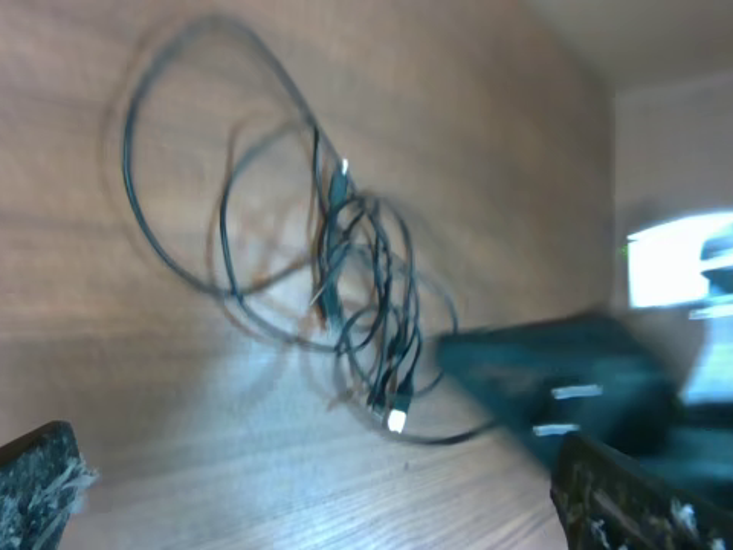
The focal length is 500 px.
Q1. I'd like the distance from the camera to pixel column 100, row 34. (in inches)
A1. 9.4

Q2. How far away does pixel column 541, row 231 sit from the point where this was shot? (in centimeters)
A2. 64.2

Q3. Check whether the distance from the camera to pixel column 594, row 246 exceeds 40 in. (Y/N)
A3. N.

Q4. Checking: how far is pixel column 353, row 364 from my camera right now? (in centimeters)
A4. 38.2

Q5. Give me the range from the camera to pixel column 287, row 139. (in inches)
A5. 13.1

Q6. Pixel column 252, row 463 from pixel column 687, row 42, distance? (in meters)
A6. 0.789

